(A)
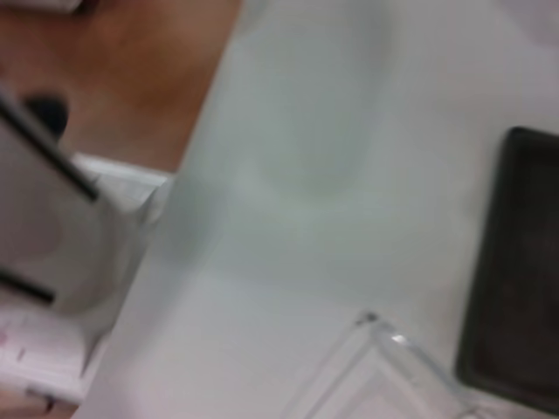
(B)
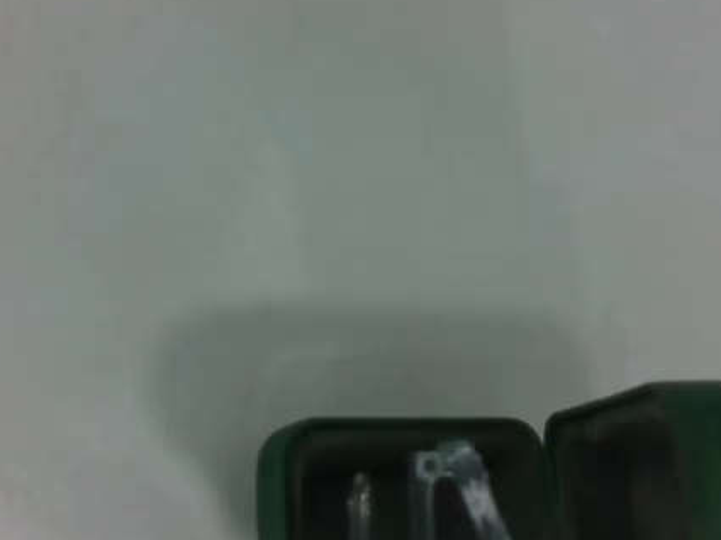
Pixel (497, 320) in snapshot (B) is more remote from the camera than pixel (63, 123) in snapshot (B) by 0.035 meters.
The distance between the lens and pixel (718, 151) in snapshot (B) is 0.285 meters.
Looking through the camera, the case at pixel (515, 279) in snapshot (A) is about 0.299 meters away.
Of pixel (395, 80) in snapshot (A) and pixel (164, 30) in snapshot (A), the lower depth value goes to pixel (395, 80) in snapshot (A).
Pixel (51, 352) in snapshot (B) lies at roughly 0.194 meters from the camera.
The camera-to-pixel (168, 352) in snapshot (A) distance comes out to 0.294 meters.
